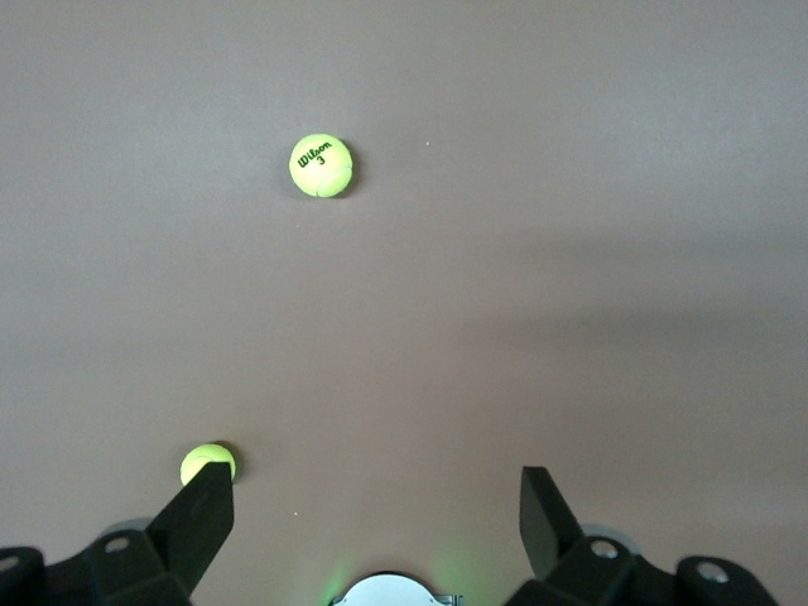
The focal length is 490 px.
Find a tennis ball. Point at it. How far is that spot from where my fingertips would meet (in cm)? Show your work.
Where the fingertips would meet: pixel (377, 493), depth ≈ 16.4 cm
Tennis ball: pixel (321, 164), depth ≈ 51.9 cm
Forward = object depth − fingertip depth = 51.9 − 16.4 = 35.5 cm
Right of the fingertips ≈ -8.2 cm
Down from the fingertips ≈ -21.5 cm
Straight-line distance = √(forward² + right² + down²) = √(35.5² + (-8.2)² + (-21.5)²) = 42.3 cm
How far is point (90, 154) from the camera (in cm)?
58.1
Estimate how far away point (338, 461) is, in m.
0.669
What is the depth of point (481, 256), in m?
0.599
